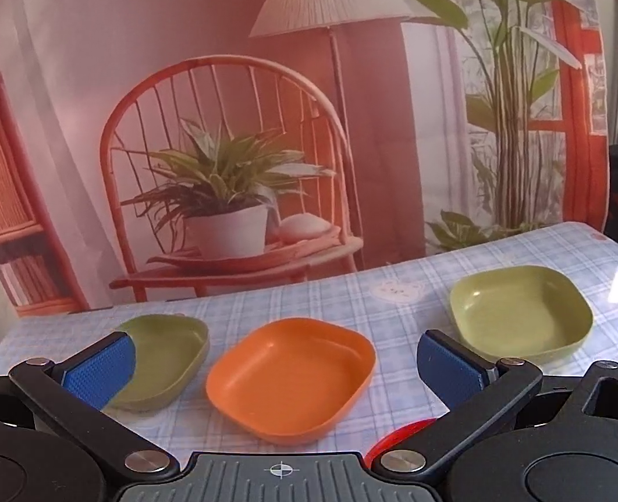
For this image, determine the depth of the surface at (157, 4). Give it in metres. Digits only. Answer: 0.550
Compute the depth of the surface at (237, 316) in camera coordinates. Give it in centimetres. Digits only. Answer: 55.7
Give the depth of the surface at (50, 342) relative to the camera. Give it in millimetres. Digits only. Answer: 558
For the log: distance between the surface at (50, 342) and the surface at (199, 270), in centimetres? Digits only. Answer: 29.8
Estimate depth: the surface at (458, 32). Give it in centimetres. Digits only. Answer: 59.6
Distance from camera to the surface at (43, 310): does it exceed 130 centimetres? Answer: no
